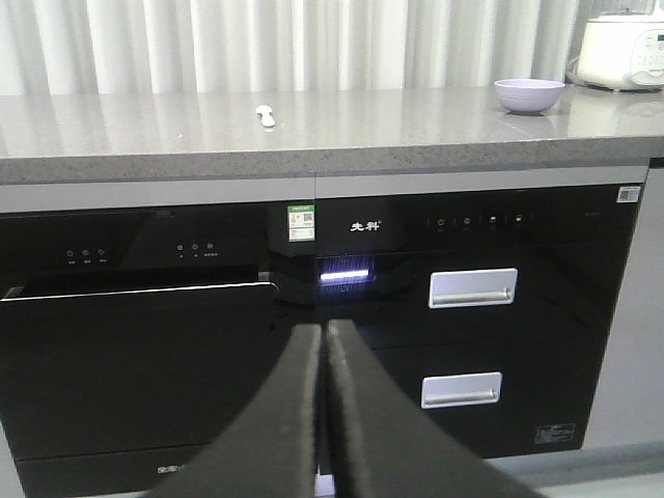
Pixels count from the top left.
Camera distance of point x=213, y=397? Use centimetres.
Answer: 98.8 centimetres
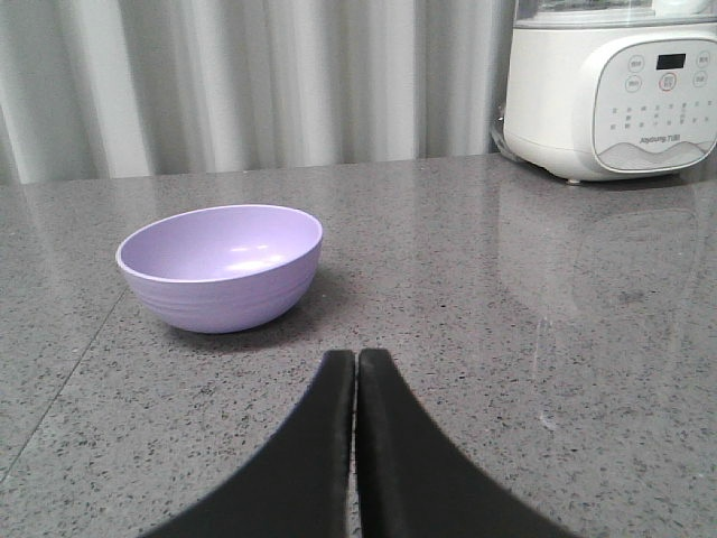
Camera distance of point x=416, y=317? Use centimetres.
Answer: 38.0 centimetres
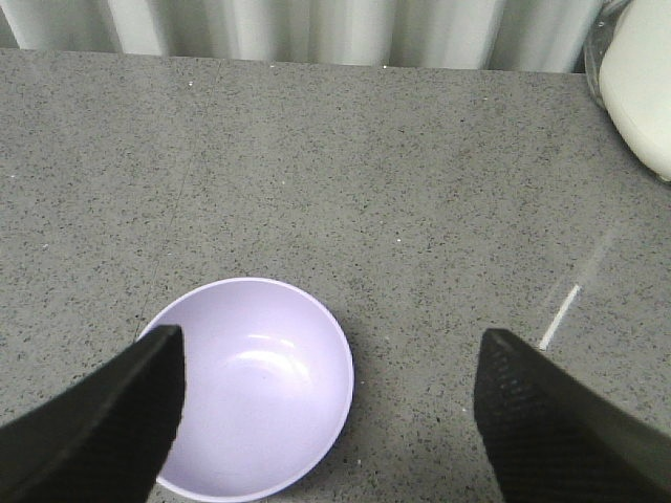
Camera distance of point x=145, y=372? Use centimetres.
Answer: 9.4 centimetres
